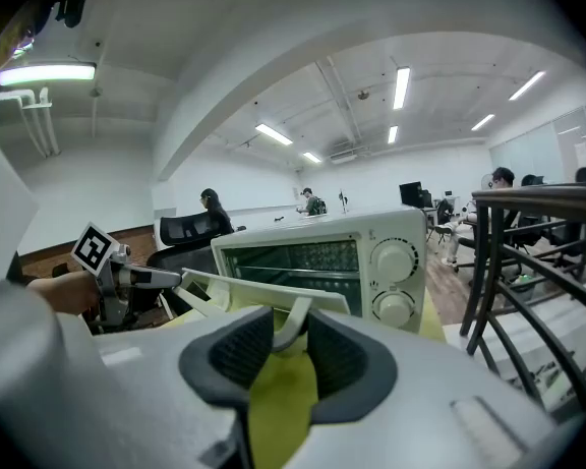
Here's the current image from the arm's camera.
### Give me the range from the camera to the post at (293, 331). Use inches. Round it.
4

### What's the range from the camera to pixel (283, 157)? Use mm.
4968

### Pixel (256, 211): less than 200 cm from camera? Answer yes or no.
no

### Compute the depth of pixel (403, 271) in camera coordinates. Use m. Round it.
0.14

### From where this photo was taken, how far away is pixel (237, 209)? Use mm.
3569

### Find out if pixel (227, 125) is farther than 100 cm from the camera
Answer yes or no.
yes

